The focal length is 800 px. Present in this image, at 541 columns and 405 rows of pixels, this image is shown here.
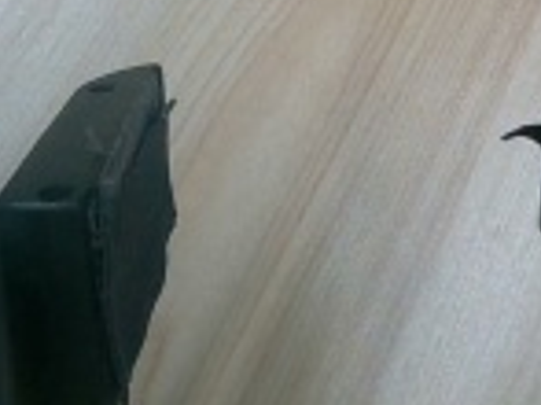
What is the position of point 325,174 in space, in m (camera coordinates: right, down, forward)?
(0.012, -0.006, 0.165)

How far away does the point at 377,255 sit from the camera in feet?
0.533

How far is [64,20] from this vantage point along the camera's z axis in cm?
16.7

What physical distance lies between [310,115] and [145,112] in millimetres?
76

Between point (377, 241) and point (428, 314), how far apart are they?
0.018 m

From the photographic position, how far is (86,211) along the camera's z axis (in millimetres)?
77

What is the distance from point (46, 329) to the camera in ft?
0.262

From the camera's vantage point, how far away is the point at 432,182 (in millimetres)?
168

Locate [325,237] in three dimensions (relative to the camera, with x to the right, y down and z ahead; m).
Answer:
(0.011, 0.007, 0.162)

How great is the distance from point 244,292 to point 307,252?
0.015m

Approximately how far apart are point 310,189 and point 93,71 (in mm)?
51

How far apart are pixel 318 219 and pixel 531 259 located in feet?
0.150

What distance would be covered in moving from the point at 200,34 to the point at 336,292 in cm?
6.1

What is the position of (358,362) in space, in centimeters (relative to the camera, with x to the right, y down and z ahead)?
(1.7, 3.1, 15.7)

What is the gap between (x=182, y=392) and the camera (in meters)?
0.152

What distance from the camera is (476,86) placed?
0.572 ft

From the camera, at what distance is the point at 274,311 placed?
15.7 cm

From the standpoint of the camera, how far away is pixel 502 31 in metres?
0.179
